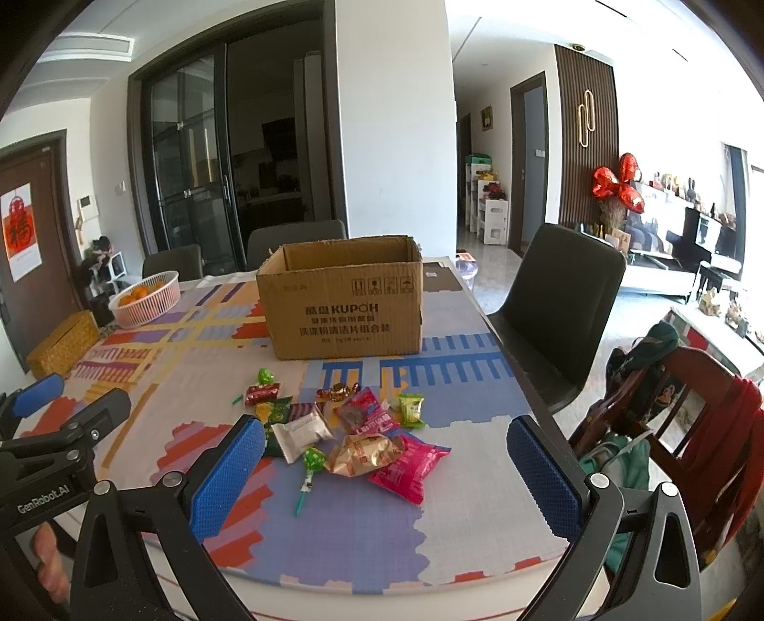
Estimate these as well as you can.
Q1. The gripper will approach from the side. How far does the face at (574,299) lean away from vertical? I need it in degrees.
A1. 17

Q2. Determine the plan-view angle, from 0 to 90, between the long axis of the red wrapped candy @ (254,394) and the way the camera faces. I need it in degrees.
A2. 77

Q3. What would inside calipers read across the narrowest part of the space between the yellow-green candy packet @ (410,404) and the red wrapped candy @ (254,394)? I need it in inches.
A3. 6.4

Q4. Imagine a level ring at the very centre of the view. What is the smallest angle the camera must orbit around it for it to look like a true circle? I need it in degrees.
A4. 63

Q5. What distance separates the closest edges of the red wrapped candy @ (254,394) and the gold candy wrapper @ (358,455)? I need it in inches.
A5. 5.2

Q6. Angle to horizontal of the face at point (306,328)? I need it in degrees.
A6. 86

